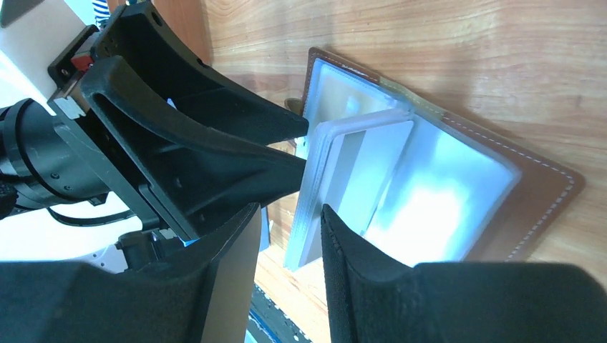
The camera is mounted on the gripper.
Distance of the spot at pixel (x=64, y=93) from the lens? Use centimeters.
Seen from the camera, the spot at pixel (x=64, y=93) lies at a depth of 11.5 cm.
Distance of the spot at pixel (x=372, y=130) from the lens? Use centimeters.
Seen from the camera, the spot at pixel (x=372, y=130) lies at a depth of 13.4 cm.
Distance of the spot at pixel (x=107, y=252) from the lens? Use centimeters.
Seen from the camera, the spot at pixel (x=107, y=252) lies at a depth of 48.5 cm.
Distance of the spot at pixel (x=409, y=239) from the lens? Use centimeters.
Seen from the camera, the spot at pixel (x=409, y=239) lies at a depth of 16.6 cm.
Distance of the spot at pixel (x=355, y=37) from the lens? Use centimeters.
Seen from the camera, the spot at pixel (x=355, y=37) lies at a depth of 17.8 cm.
